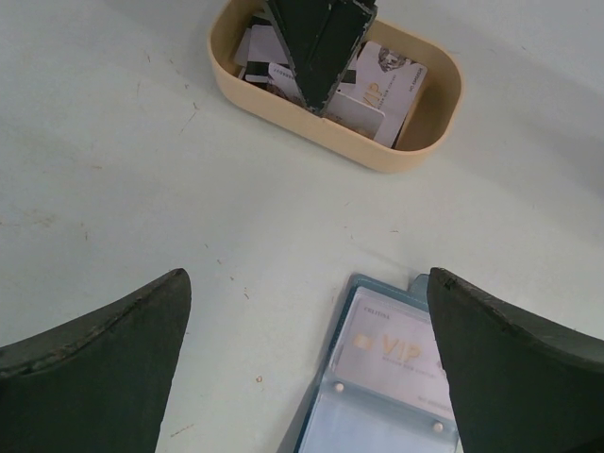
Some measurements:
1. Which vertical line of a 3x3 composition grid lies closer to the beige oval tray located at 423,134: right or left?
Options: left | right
right
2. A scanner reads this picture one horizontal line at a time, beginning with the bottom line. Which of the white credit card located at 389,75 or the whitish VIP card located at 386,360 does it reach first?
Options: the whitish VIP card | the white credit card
the whitish VIP card
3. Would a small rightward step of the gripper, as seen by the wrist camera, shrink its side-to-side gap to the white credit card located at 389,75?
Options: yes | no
yes
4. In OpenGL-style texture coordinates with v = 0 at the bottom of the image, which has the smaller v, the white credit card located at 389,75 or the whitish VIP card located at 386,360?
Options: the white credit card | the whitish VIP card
the whitish VIP card
